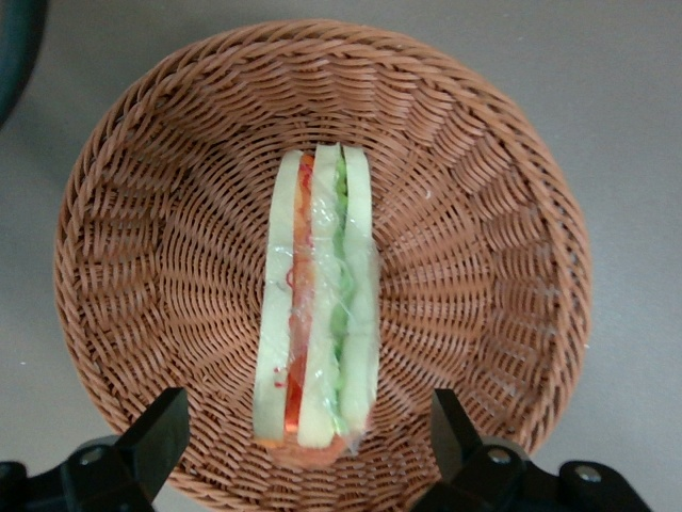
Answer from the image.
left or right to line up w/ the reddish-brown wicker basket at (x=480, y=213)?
Right
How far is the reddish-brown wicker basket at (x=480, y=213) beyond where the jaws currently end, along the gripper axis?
8.7 cm
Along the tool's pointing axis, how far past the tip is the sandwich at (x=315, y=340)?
0.9 cm
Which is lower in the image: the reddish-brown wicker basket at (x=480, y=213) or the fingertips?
The fingertips
